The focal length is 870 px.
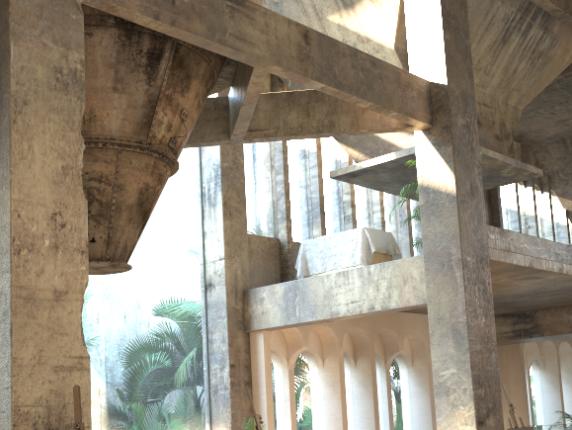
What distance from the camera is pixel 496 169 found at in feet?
52.7

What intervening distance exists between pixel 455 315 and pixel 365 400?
5586 mm

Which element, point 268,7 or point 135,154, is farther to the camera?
point 268,7

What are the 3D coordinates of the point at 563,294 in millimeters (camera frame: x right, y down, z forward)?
(5210, 1481, 16097)

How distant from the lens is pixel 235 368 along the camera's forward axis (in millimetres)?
14336

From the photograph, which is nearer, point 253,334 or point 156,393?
point 253,334

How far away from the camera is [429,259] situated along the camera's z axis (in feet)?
38.8

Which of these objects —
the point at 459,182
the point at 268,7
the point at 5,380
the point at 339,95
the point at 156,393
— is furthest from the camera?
the point at 156,393

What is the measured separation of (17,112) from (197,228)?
55.6 metres

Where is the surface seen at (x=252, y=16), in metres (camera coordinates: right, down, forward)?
(-0.36, -2.15, 9.72)

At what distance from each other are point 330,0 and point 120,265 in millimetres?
7013

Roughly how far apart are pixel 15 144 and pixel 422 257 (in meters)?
7.36

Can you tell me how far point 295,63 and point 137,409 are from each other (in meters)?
43.7

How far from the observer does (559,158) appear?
935 inches

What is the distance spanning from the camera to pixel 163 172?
1023 cm

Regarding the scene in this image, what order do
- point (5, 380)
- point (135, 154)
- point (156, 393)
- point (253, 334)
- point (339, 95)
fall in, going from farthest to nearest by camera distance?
point (156, 393)
point (253, 334)
point (339, 95)
point (135, 154)
point (5, 380)

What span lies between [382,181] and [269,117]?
15.5 ft

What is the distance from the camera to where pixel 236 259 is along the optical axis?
585 inches

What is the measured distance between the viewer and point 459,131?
12.0 meters

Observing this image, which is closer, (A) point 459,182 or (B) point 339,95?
(B) point 339,95

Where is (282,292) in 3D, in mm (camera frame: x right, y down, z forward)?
(-64, 1267, 14185)

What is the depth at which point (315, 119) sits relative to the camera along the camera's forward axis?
1223cm

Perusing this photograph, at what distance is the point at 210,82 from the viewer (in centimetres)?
1067
